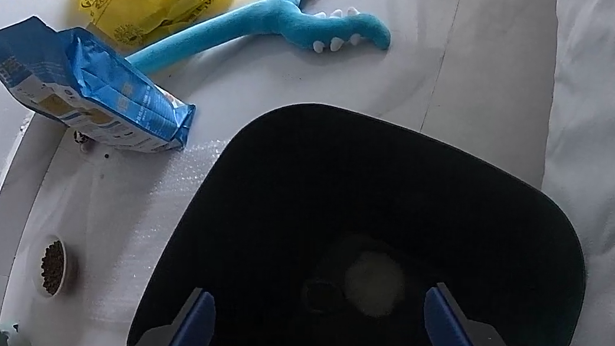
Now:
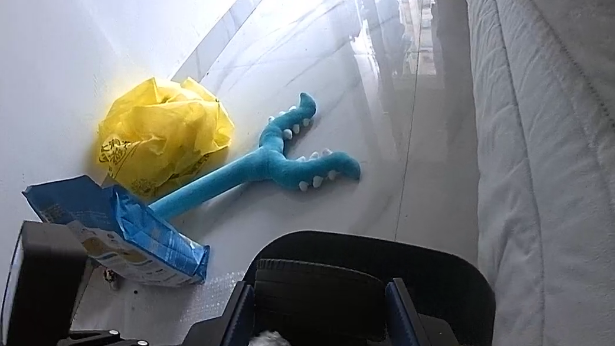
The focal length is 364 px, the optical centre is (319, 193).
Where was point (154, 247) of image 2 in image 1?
[123, 106]
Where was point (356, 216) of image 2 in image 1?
[378, 93]
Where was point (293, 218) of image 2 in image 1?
[300, 83]
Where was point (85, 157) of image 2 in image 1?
[66, 3]
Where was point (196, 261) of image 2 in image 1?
[177, 123]
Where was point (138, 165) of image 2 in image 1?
[124, 8]
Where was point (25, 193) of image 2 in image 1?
out of view
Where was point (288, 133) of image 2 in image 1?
out of view
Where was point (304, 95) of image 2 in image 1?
out of view
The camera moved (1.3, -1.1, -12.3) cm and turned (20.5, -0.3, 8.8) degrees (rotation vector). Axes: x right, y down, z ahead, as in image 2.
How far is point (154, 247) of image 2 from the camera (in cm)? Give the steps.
In image 1: (123, 106)
Lens distortion: too large to triangulate
Estimated depth ≈ 55.3 cm
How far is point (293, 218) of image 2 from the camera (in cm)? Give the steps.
In image 1: (300, 83)
Lens distortion: small
Corrected for the turn = (300, 83) rotated by (-20.5, 0.3, -8.8) degrees = (297, 220)
Parallax in x = 297 - 293 = 4 px, too small to triangulate
Estimated depth ≈ 69.8 cm
